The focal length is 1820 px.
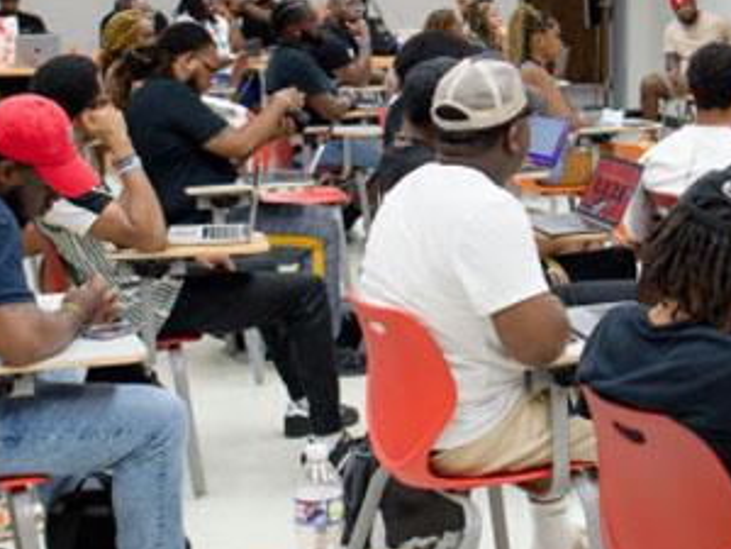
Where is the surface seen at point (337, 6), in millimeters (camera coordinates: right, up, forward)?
(-172, 1751, 12014)

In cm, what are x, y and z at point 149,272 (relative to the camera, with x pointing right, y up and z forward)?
(-64, 1, 559)

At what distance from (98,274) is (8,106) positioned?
101cm

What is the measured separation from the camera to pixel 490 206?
399cm

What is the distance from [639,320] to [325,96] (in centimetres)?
555

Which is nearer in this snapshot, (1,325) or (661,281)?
(661,281)

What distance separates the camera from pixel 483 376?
4.04 meters

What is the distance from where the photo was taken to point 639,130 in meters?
8.56

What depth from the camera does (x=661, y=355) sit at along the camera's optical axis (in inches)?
121

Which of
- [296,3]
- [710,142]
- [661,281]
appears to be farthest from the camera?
[296,3]

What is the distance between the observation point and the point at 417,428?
401cm

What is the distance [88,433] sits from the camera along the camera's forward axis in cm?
413

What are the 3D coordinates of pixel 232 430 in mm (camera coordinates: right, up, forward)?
(-449, -536, 6331)

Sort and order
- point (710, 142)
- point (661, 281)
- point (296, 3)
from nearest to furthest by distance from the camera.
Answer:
point (661, 281)
point (710, 142)
point (296, 3)

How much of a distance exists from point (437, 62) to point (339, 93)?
299cm

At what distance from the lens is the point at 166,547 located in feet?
13.8

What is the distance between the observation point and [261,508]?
5.44 metres

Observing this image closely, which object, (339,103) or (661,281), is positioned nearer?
(661,281)

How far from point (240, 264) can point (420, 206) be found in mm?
2028

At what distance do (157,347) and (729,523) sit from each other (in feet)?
10.3

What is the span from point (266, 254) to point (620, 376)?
11.6ft

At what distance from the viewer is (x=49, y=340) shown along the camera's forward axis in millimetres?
3961
